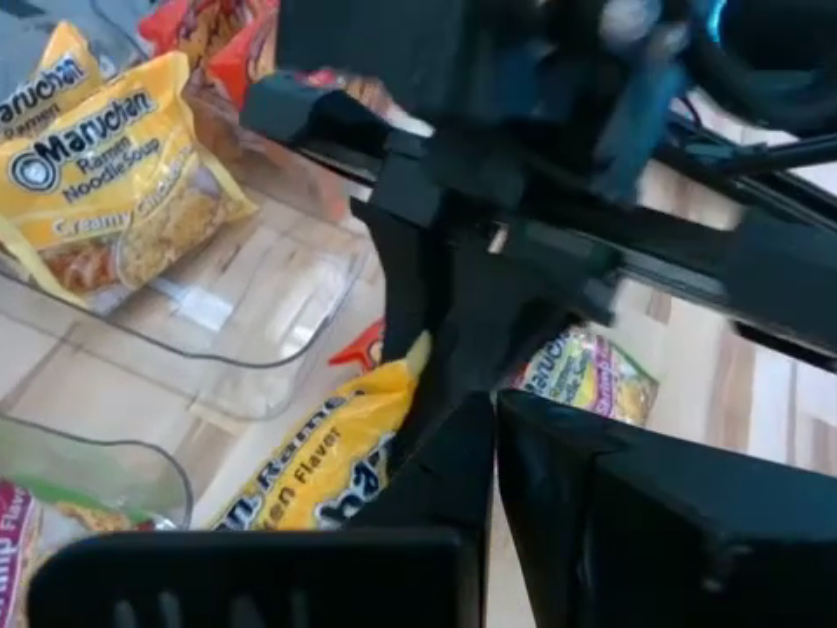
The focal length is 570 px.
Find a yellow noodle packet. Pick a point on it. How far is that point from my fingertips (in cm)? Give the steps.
Where the fingertips would meet: pixel (491, 418), depth ≈ 11.0 cm
Yellow noodle packet: pixel (98, 197), depth ≈ 33.1 cm
Ahead = object depth − fingertip depth = 33.1 − 11.0 = 22.1 cm
Right of the fingertips ≈ -21.1 cm
Down from the fingertips ≈ -9.1 cm
Straight-line distance = √(ahead² + right² + down²) = √(22.1² + (-21.1)² + (-9.1)²) = 31.9 cm
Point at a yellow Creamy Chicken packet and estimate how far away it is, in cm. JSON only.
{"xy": [319, 477], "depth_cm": 14.2}
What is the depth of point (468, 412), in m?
0.093
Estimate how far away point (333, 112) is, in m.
0.173
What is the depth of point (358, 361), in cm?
36.8
